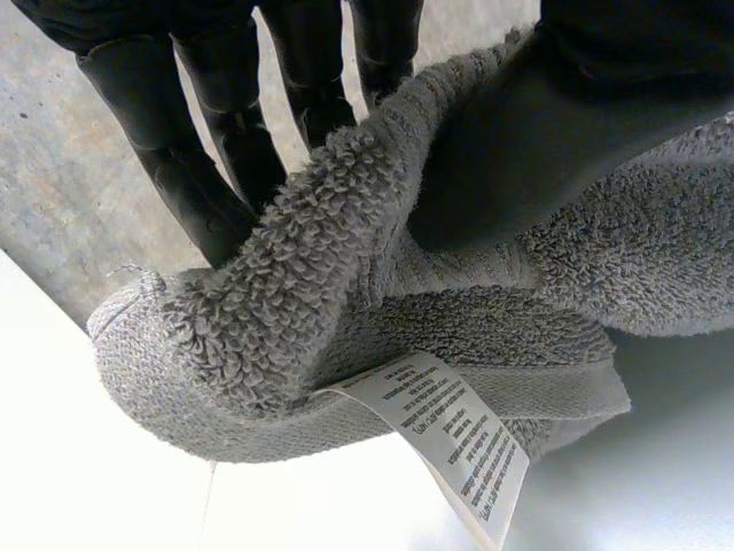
Question: Give me the depth of point column 41, row 292. Round it.
Answer: 55 cm from the camera.

Question: Could you estimate how far point column 52, row 352 is from the camera? Round it.
Answer: 48 cm from the camera.

Question: How far from point column 52, row 352 is point column 23, row 317? Round it.
Answer: Around 5 cm, point to point.

Question: camera to point column 178, row 510 distance pls
Round it.
Answer: Looks like 47 cm.

Question: Distance of point column 29, row 201 from the lens? Round it.
Answer: The depth is 53 cm.

